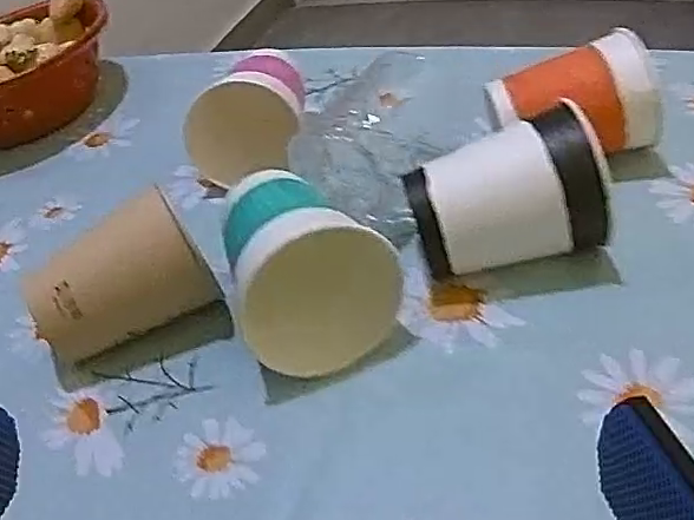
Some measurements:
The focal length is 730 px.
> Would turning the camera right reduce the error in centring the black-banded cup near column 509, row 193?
yes
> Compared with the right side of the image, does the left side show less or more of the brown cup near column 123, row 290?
more
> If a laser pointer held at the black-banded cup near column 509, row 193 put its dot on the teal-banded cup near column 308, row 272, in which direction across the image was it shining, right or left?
left
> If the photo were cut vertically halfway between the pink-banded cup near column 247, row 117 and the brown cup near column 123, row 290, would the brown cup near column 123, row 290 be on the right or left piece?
left
